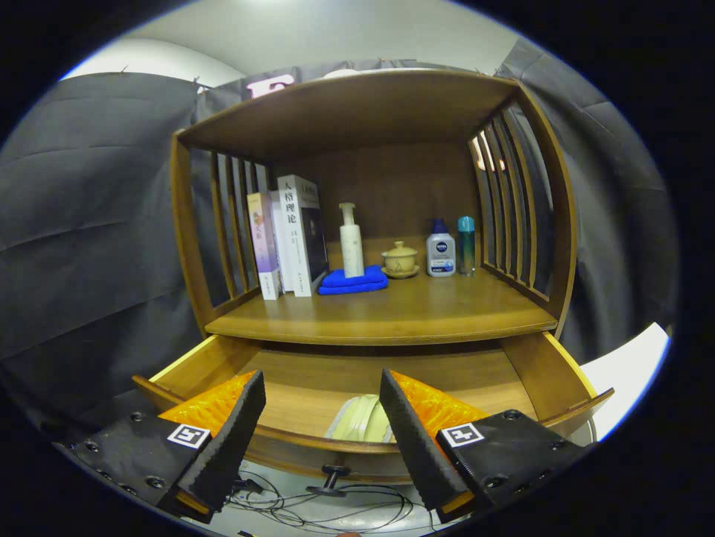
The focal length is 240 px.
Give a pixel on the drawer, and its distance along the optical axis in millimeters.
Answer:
(306,388), 330 millimeters

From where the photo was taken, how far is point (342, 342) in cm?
28.9

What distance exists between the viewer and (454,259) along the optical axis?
1.650 feet

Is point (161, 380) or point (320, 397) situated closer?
point (161, 380)

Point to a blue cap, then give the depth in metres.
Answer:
(441, 252), 0.500 metres

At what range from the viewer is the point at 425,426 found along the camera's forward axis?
3.09 inches

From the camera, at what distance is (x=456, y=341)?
0.869ft

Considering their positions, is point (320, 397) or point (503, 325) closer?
point (503, 325)

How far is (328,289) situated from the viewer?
0.463m

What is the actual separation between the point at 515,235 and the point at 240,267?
0.536 meters

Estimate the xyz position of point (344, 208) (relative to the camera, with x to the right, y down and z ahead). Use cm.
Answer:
(-2.6, -14.8, 51.0)

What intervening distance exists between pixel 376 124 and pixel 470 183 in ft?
0.927

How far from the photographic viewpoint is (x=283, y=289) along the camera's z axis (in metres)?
0.490

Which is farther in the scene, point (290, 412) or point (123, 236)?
point (123, 236)

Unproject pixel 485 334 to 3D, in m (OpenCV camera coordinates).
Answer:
(0.160, 0.089, 0.259)

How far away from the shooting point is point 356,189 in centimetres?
59.1

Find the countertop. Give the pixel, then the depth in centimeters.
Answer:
(440,306), 35.6 centimeters

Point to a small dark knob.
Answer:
(332, 473)

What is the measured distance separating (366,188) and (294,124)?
266mm

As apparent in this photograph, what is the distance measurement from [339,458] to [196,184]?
3.716 feet

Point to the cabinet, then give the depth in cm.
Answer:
(366, 224), 60.7 cm

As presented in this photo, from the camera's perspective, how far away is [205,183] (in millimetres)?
838
